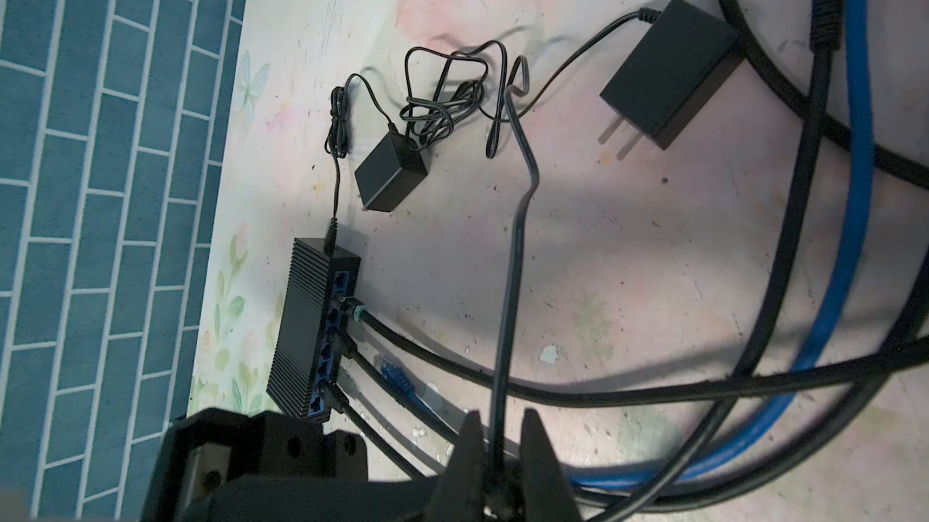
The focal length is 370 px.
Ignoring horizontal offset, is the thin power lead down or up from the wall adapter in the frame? down
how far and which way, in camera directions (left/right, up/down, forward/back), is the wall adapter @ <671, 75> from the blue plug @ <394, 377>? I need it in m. 0.149 right, 0.165 up and 0.110 back
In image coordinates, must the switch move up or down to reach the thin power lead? up
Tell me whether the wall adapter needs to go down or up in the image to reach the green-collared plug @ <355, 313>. down
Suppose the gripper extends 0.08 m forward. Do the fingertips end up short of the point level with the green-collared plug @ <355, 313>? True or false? true
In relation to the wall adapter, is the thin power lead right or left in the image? left
